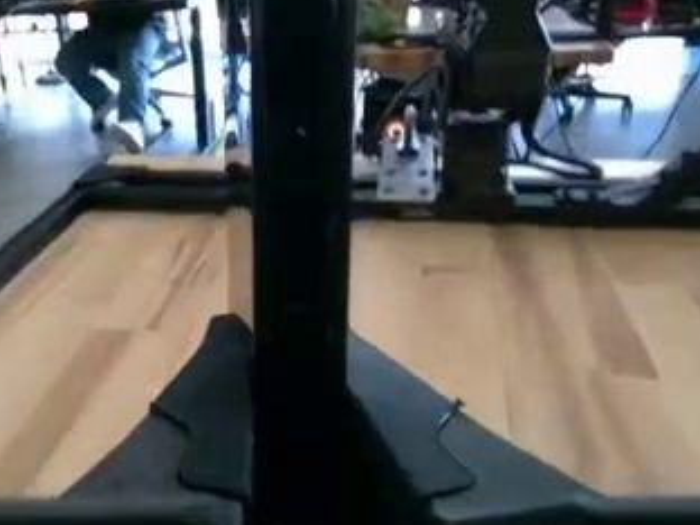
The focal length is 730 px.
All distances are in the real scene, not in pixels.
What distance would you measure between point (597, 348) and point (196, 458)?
1.449ft

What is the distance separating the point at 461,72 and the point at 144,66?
10.149 feet

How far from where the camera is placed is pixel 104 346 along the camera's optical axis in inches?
18.00

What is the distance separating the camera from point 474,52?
58.5 cm

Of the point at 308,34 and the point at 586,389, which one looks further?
the point at 586,389

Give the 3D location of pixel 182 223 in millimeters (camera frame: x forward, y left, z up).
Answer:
(640, 151, 35)

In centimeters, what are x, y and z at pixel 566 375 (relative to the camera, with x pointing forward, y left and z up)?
(44.7, -12.1, -6.4)

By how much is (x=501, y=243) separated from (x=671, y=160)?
0.159 meters

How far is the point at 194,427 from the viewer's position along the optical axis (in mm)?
68

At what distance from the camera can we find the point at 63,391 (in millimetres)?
413

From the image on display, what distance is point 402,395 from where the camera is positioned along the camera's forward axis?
8.0 centimetres

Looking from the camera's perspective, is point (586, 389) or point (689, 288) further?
point (689, 288)

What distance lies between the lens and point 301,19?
0.220 feet

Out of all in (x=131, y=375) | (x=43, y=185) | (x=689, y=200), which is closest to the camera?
(x=131, y=375)

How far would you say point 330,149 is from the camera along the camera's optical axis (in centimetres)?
7.0

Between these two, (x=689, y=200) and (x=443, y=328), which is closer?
(x=443, y=328)

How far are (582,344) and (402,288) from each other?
0.408ft

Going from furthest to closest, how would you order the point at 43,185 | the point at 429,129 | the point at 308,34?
1. the point at 43,185
2. the point at 429,129
3. the point at 308,34

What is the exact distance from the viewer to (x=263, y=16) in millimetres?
67

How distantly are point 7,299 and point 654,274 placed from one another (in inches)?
18.58

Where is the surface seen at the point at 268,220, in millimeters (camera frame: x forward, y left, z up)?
(72, 8, 4)

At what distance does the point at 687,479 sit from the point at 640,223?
30.6cm

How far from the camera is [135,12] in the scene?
3.263m
